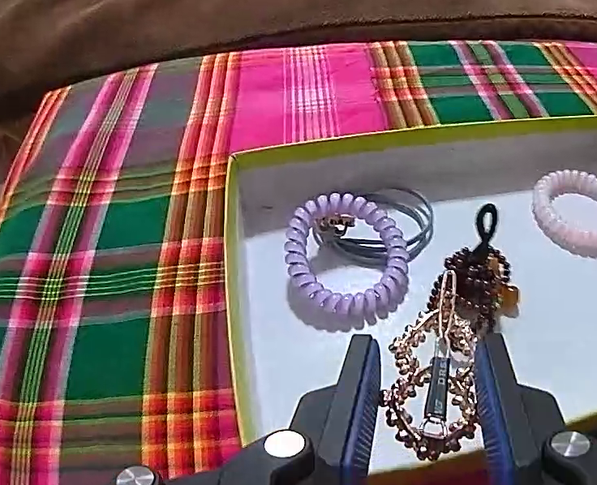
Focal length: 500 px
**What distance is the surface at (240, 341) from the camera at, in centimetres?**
roughly 16.8 centimetres

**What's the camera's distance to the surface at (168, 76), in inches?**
roughly 13.7 inches

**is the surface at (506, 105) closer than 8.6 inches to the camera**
no

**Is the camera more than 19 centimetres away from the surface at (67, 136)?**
yes

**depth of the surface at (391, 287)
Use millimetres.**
roughly 197 millimetres

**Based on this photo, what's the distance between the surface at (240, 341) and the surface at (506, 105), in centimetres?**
roughly 23.6 centimetres

